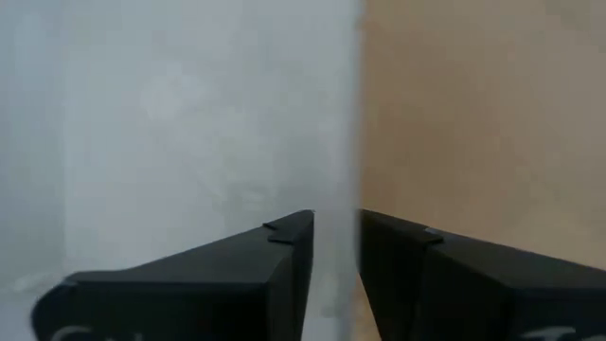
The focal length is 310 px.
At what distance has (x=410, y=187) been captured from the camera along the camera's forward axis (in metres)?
0.121

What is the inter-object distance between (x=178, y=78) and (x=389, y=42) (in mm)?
91

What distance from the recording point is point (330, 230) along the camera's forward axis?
12.5 centimetres

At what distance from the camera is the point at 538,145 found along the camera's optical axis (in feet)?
0.375

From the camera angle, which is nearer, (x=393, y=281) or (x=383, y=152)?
(x=393, y=281)

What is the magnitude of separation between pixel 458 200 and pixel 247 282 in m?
0.104

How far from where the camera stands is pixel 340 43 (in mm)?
125

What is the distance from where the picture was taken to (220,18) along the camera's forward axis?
132 millimetres

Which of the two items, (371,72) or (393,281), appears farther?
(371,72)

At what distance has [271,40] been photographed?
12.9 cm

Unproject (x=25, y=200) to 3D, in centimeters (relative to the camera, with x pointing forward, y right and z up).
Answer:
(14.5, -13.4, -1.3)

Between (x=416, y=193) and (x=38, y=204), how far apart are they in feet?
0.566

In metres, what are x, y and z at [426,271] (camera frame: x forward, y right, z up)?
(0.061, 0.024, -0.020)

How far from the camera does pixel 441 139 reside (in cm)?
11.9

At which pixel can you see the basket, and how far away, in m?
(285, 256), 0.057 m

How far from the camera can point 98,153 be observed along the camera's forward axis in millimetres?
140

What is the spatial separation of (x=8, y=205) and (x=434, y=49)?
20.6cm
